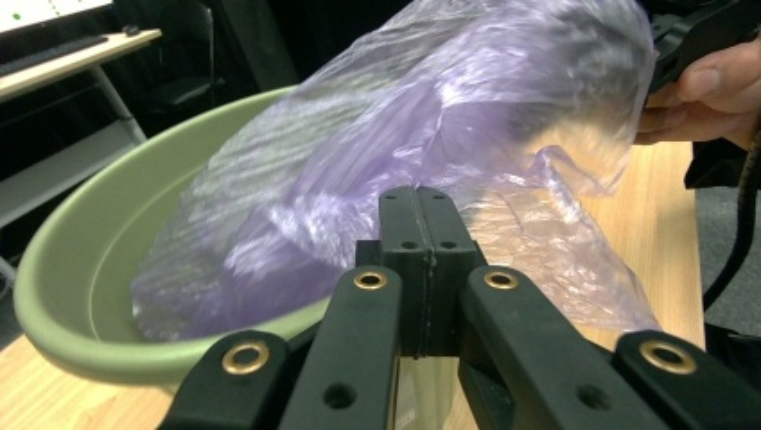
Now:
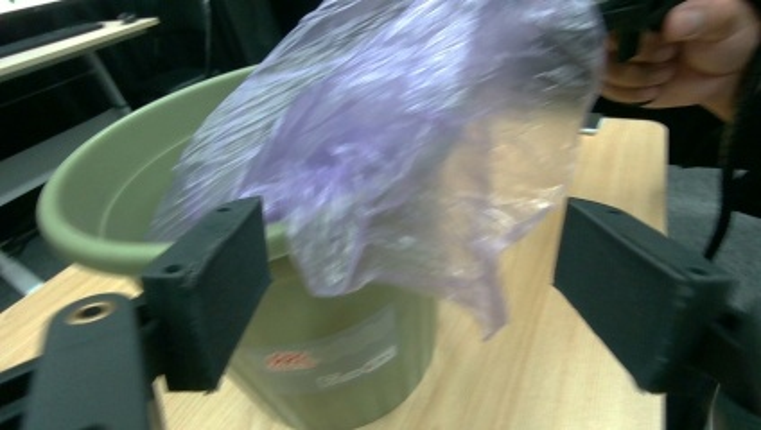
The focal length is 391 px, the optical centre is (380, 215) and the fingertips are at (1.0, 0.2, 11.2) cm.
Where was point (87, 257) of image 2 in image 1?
[61, 360]
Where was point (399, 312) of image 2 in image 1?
[417, 377]
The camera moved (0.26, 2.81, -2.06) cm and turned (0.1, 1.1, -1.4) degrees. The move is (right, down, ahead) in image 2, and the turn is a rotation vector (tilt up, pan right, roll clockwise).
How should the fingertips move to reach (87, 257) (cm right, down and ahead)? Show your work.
Match in image 1: (61, 360)
Lens distortion: small
With the camera's turn undone = (61, 360) rotated by (-0.1, -1.1, 1.4) degrees = (45, 355)
Parallax in y = 355 - 257 = 98 px
Pixels from centre = 355 - 215 = 140 px
Depth = (focal length × move down - pixels from centre × move ahead) / parallax = (391 × 2.81 - 140 × (-2.06)) / 98 = (1098.71 - (-288.4)) / 98 = 1387.11 / 98 = 14.2 cm
Right of the camera ≈ -10.8 cm
Down from the camera ≈ 1.5 cm
From the fingertips = (right, down, depth) - fingertips = (-10.8, 1.5, 14.2) - (1.0, 0.2, 11.2) = (-11.8, 1.3, 3.0) cm
Between the fingers? no
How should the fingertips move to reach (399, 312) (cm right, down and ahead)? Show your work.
Match in image 1: (417, 377)
Lens distortion: small
With the camera's turn undone = (417, 377) rotated by (-0.1, -1.1, 1.4) degrees = (405, 378)
Parallax in y = 378 - 312 = 66 px
Pixels from centre = 378 - 215 = 163 px
Depth = (focal length × move down - pixels from centre × move ahead) / parallax = (391 × 2.81 - 163 × (-2.06)) / 66 = (1098.71 - (-335.78)) / 66 = 1434.49 / 66 = 21.7 cm
Right of the camera = (x - centre x) × depth / focal length = (399 - 380) × 21.7 / 391 = 1.1 cm
Down from the camera = (y - centre y) × depth / focal length = (312 - 215) × 21.7 / 391 = 5.4 cm
From the fingertips = (right, down, depth) - fingertips = (1.1, 5.4, 21.7) - (1.0, 0.2, 11.2) = (0.1, 5.2, 10.5) cm
Between the fingers? no
